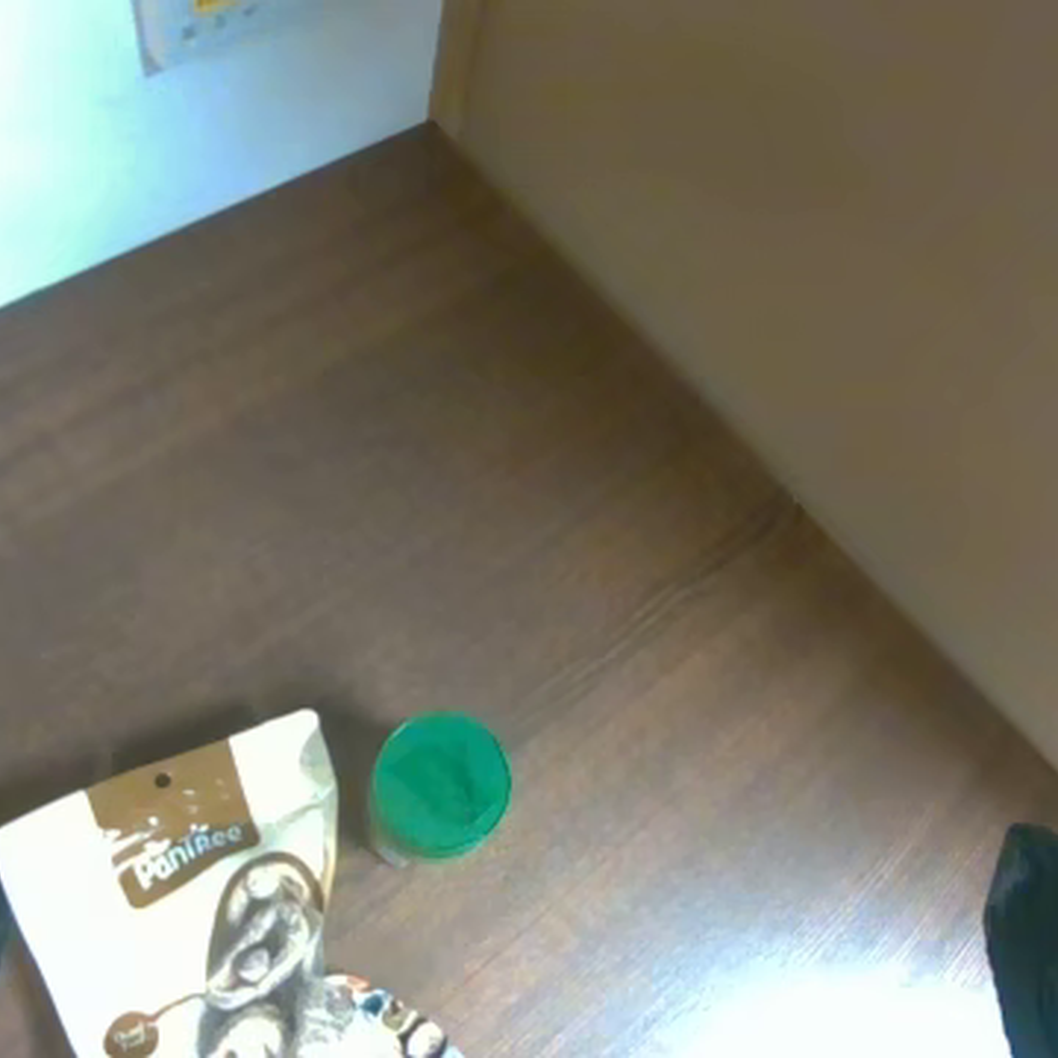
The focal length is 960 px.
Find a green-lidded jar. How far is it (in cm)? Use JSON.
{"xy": [442, 768], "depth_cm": 45.2}
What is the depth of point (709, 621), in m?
0.610
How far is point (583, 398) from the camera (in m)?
0.669
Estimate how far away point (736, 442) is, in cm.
67.7
